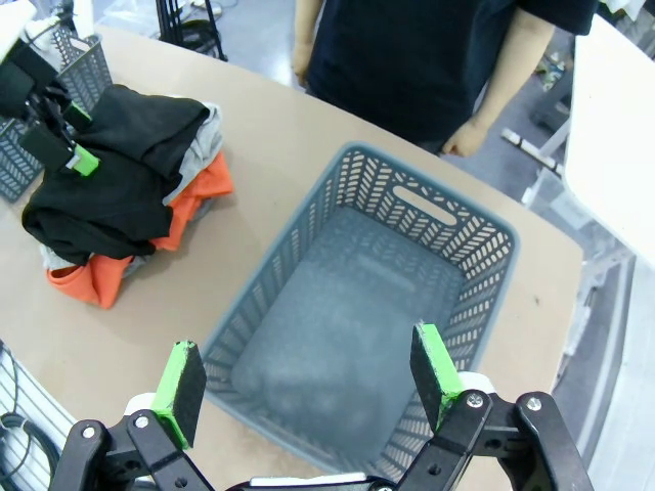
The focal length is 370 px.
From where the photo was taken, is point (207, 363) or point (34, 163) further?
point (34, 163)

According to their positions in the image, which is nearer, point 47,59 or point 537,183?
point 47,59

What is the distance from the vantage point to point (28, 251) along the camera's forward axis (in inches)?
17.11

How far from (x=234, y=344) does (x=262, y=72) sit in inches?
69.88

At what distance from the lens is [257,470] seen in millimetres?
372

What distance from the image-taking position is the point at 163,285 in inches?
17.35

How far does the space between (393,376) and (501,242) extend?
7.87 inches

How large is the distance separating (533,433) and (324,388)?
0.35 meters

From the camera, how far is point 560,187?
1.53 meters

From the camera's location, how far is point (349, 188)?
46.4 cm

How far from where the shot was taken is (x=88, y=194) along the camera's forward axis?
323mm

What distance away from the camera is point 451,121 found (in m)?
0.63

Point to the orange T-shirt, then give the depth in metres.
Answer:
(200, 188), 0.435 metres

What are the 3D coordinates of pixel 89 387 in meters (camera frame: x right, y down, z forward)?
(-0.299, 0.166, 0.382)

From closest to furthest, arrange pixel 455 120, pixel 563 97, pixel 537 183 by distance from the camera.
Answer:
pixel 455 120 < pixel 537 183 < pixel 563 97

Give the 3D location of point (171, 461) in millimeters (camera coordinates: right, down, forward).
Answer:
(-37, 49, 73)

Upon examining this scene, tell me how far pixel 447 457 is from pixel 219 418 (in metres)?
0.38

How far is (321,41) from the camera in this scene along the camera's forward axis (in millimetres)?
611
